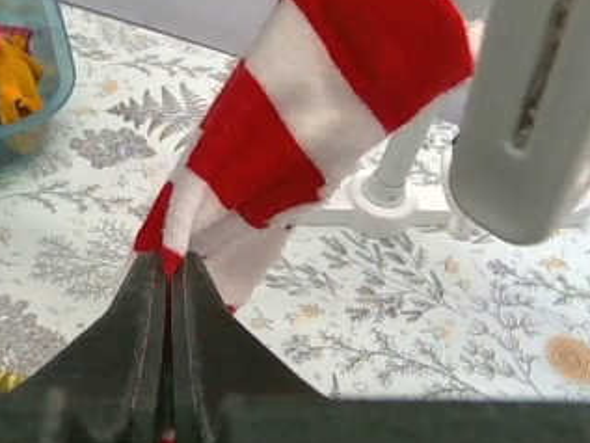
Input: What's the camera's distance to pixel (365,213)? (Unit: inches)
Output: 23.7 inches
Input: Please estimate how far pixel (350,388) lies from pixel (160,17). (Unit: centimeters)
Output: 46.2 centimeters
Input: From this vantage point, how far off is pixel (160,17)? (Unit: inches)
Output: 30.6 inches
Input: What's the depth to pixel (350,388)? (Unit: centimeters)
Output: 51.5 centimeters
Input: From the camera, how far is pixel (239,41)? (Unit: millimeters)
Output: 771 millimeters
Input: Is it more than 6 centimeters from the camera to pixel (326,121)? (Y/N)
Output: Y
